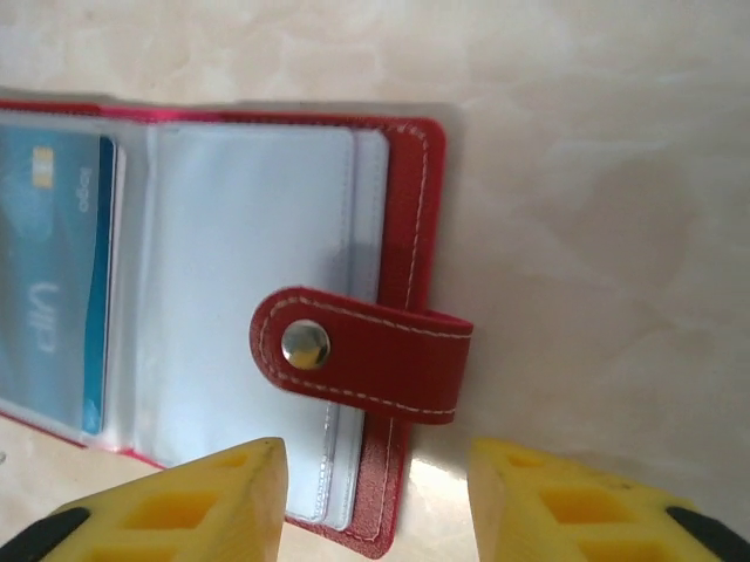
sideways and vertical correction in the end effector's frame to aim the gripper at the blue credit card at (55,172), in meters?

The gripper should go 0.09 meters to the left and 0.05 meters up.

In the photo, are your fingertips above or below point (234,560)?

The fingertips appear above point (234,560) in the photo.

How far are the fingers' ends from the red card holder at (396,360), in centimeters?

2 centimeters away.

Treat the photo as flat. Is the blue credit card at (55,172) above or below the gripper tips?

The blue credit card at (55,172) appears above the gripper tips in the photo.

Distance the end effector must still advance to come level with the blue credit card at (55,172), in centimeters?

About 6 centimeters, forward only.

